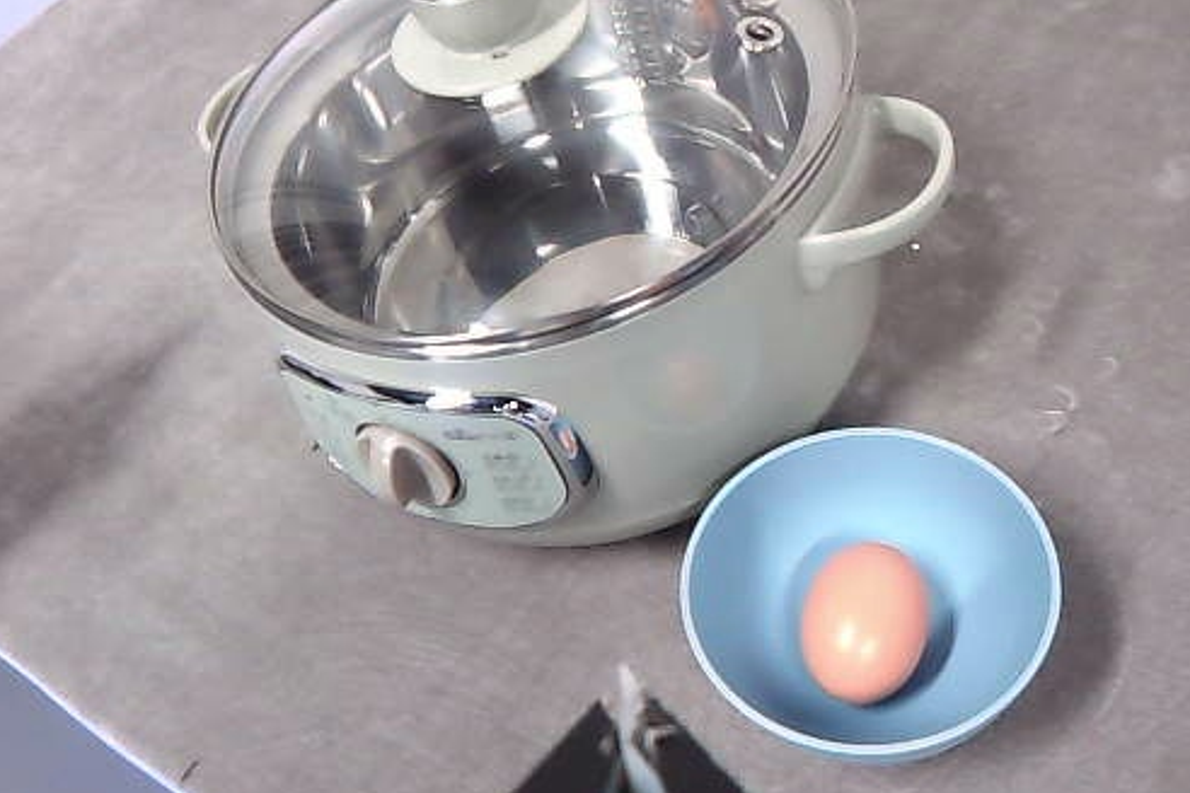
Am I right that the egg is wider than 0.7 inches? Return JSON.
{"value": true}
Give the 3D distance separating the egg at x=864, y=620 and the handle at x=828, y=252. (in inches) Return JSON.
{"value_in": 4.8}
